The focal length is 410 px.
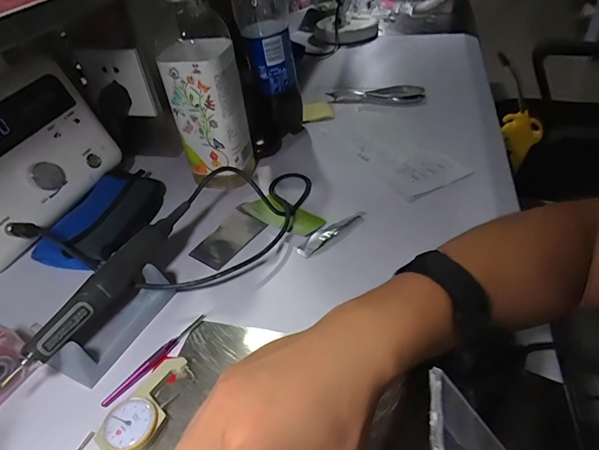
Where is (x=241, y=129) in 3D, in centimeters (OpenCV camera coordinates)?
(-7.0, -11.5, 48.9)

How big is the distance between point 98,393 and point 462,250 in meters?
0.299

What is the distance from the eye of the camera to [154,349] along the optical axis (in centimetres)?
33.8

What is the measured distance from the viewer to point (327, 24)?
102.4 cm

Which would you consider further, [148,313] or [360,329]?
[148,313]

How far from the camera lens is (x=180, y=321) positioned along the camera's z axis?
1.178 ft

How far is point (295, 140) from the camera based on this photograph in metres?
0.597

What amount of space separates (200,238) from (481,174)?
34.3 centimetres

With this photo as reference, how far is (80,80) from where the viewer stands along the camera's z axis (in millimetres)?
517

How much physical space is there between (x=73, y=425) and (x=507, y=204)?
1.559 ft

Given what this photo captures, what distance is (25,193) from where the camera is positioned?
0.435 meters

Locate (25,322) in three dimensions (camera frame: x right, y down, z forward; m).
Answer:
(-0.256, 0.091, 0.378)

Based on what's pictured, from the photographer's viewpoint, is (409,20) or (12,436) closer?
(12,436)

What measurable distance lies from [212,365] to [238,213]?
0.650 feet

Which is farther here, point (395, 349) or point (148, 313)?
point (148, 313)

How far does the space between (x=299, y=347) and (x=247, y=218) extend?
26.2 centimetres

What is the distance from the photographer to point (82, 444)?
284mm

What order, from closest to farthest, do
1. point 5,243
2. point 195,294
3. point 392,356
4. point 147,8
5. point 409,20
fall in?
point 392,356 → point 195,294 → point 5,243 → point 147,8 → point 409,20

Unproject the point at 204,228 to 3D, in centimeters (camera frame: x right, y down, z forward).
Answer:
(-10.8, 0.4, 45.9)

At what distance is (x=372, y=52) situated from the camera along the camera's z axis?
3.204ft

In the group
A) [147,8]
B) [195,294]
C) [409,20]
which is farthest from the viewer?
[409,20]

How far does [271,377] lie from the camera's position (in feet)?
0.675

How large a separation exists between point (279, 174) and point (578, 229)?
1.115 ft
